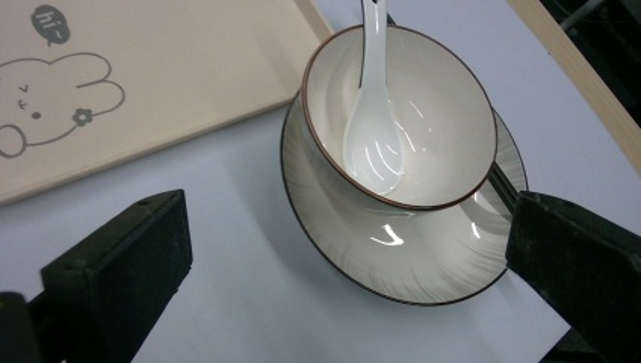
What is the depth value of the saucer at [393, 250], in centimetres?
Roughly 21.9 cm from the viewpoint.
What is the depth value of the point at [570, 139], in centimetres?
Roughly 31.0 cm from the viewpoint.
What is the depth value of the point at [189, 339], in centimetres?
Roughly 18.0 cm from the viewpoint.
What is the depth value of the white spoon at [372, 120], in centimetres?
Roughly 21.0 cm from the viewpoint.
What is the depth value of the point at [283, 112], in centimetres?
Roughly 24.2 cm from the viewpoint.
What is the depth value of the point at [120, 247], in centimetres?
Roughly 6.3 cm from the viewpoint.
